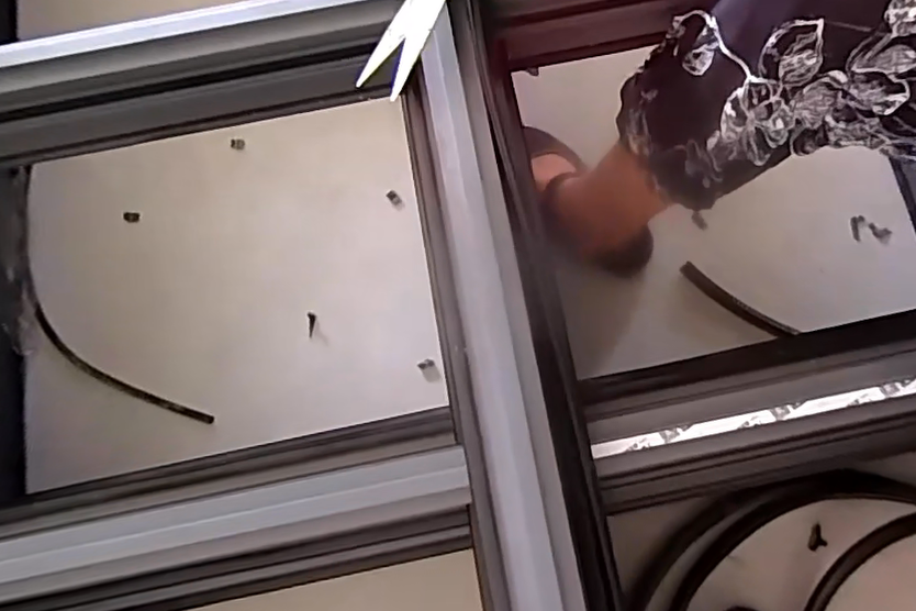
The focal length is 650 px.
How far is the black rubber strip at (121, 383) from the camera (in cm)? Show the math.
Edge pixels: (33, 311), (210, 425)
Actual size ≈ 24.6 cm
Size in pixels = √((210 − 33)² + (425 − 311)²) = 211 px
Depth = focal length × actual size / size in pixels = 650 × 24.6 / 211 = 75.8 cm
